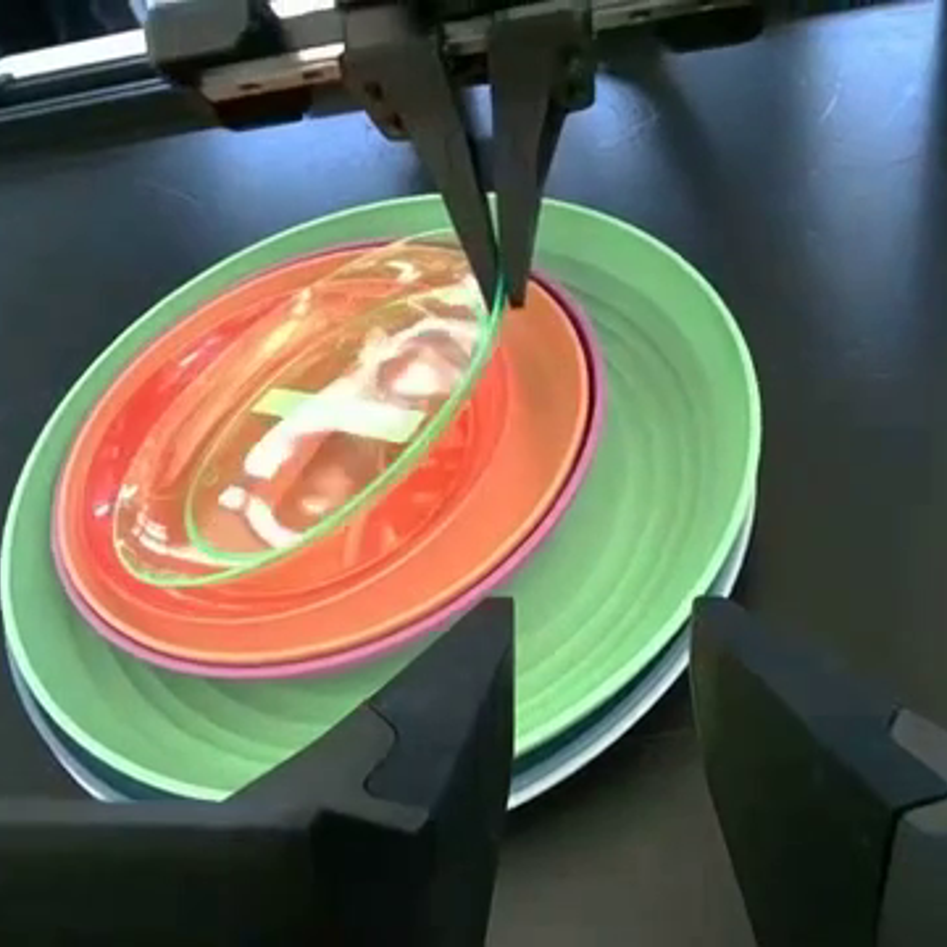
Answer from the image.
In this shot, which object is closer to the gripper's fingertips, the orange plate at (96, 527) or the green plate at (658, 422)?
green plate
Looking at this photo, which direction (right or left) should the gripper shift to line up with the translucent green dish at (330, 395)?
left
